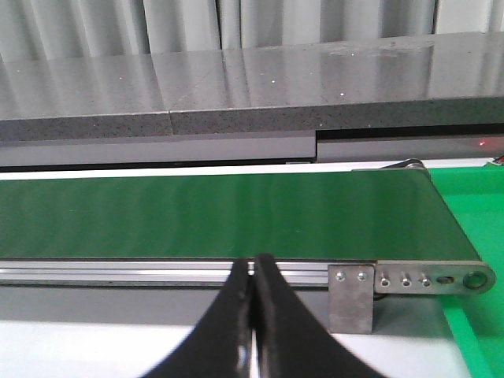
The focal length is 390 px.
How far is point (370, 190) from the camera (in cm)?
37.9
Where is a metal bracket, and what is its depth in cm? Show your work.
Location: (350, 279)
Edge pixels: (329, 298), (372, 298)
Apparent span = 372 - 329 = 43 px
Physical span ≈ 3.2 cm
Distance = focal length · physical span / apparent span = 390 · 3.2 / 43 = 29.0 cm
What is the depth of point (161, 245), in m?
0.326
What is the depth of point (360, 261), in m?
0.289
